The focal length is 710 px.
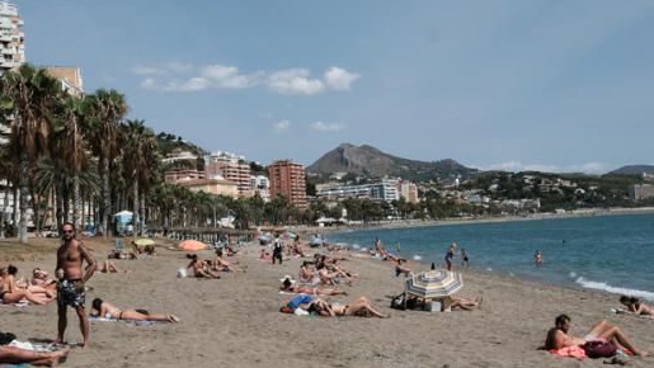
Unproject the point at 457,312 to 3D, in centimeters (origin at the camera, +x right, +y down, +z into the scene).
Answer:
(294, 299, 1711)

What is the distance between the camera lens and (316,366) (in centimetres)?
992

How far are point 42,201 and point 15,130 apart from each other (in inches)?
1128

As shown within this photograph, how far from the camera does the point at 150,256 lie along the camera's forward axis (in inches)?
1469

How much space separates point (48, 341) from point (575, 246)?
66.0 m

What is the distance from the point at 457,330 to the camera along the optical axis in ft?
46.5

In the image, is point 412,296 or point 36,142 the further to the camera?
point 36,142

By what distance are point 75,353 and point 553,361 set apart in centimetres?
692

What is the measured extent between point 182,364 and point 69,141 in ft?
115

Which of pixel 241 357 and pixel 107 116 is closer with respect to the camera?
pixel 241 357

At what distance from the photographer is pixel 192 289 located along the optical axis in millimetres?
21039

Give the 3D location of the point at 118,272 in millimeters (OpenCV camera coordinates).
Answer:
(-8088, 3435, 26863)

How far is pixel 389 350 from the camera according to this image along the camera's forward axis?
37.7 ft

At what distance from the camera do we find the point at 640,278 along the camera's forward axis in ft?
116

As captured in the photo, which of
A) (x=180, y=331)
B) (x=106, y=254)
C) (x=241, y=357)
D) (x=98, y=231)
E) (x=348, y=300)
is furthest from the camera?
(x=98, y=231)

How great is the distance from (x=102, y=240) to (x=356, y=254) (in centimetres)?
2238

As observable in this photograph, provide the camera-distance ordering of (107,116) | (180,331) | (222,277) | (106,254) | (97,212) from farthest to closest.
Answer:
(97,212) > (107,116) > (106,254) > (222,277) > (180,331)

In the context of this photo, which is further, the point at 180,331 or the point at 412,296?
the point at 412,296

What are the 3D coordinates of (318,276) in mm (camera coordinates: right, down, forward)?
(-388, 3309, 25820)

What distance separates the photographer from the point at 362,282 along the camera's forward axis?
2885 cm

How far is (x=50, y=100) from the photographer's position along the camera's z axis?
1506 inches

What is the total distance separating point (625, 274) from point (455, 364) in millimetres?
30624

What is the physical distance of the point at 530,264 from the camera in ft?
157
